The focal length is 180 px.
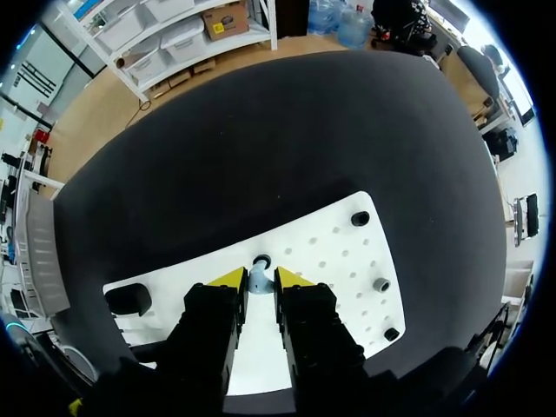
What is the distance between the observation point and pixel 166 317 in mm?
126

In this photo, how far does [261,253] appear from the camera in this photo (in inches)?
5.21

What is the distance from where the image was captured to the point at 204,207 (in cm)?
14.9

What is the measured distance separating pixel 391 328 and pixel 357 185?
0.141 metres

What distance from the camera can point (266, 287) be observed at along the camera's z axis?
0.325 feet

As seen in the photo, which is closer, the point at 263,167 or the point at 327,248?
the point at 327,248

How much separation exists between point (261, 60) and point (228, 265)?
148.4 cm

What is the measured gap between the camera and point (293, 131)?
0.507 ft

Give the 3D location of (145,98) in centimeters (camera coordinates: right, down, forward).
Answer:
(-98.5, -84.6, 106.9)

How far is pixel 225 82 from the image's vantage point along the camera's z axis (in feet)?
0.562

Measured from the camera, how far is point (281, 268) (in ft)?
0.332

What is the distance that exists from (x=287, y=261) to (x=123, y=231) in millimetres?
170

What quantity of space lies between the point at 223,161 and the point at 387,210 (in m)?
0.152

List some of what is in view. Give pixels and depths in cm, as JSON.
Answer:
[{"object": "pale blue earbud", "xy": [258, 283], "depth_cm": 9.9}, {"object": "dark peg", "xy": [261, 257], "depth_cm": 12.3}]

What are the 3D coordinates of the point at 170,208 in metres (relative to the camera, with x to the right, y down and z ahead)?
(-0.088, 0.006, 0.151)

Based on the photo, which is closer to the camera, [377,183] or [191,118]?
[377,183]

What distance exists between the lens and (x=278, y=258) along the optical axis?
131mm

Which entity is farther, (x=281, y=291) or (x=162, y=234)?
(x=162, y=234)
